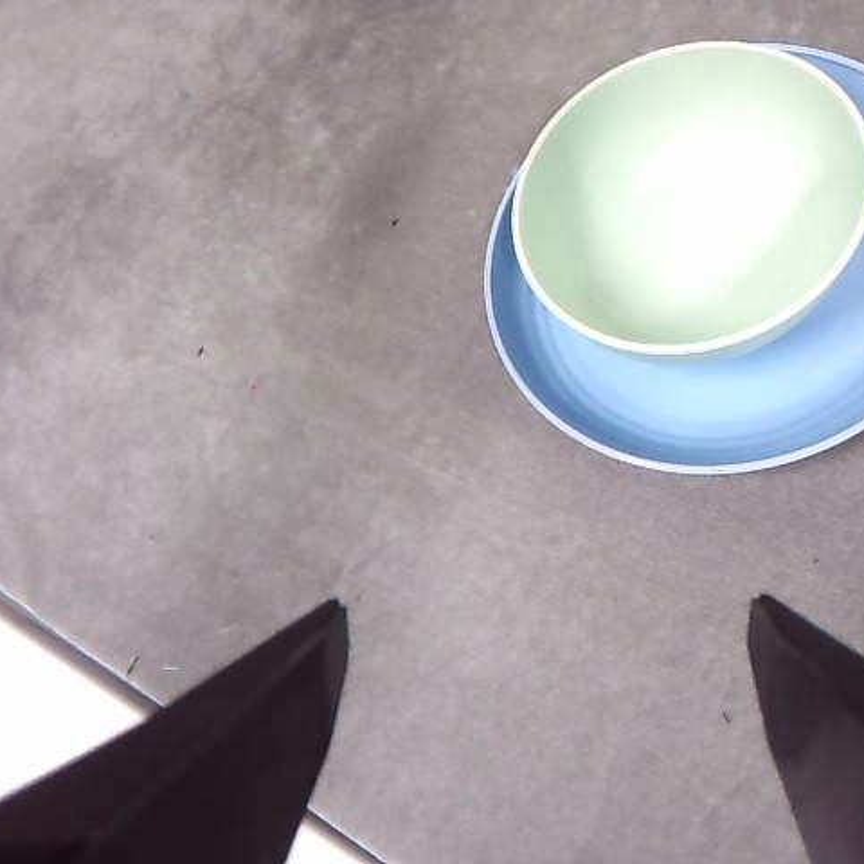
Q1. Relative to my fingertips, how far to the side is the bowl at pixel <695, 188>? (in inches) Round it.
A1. 3 in right.

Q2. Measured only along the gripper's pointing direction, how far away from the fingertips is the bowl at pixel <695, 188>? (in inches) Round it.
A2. 11 in.

